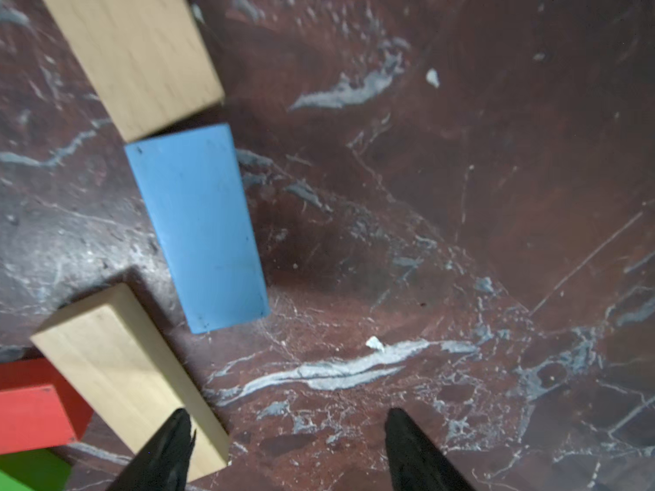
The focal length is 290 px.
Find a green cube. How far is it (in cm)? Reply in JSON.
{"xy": [5, 487], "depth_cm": 12.0}
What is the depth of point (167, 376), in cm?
11.2
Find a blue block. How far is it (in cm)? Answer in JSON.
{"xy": [185, 167], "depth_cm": 8.2}
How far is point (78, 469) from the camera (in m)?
0.142
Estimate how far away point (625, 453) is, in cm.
20.7
